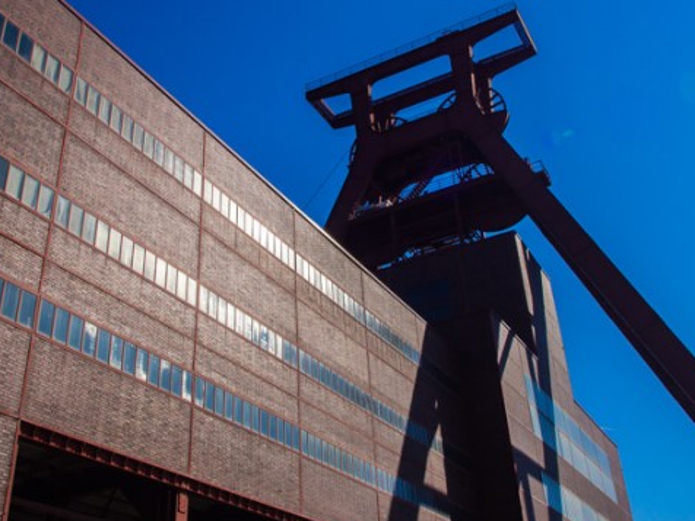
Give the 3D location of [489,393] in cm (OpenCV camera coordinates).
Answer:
(739, 688, 4356)

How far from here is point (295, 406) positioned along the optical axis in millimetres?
28442

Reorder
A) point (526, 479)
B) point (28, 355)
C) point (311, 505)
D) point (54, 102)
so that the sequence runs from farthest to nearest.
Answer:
point (526, 479), point (311, 505), point (54, 102), point (28, 355)

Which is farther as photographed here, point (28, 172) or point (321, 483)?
point (321, 483)

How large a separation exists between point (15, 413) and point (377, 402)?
18810 mm

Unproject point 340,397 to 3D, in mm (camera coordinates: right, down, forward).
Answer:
(-253, 5174, 31577)

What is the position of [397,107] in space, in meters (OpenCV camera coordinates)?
(3.32, -10.13, 54.43)

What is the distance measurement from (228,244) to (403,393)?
44.2 ft

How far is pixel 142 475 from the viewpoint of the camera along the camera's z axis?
21.2m

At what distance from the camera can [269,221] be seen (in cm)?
3052

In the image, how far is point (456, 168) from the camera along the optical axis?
54.2 meters

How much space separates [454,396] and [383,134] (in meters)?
18.6

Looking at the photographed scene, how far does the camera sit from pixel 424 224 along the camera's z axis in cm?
5515

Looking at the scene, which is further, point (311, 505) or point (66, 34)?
point (311, 505)

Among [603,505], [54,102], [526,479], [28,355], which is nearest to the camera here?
[28,355]

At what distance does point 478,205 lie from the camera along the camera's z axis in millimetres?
53761

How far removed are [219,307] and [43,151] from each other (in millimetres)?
7503

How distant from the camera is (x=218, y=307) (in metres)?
25.7

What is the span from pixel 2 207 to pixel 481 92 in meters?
38.6

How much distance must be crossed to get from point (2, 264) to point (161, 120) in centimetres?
884

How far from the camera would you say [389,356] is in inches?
1454

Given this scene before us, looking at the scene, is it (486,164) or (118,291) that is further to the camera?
(486,164)

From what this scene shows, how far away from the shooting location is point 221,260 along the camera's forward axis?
26681 mm
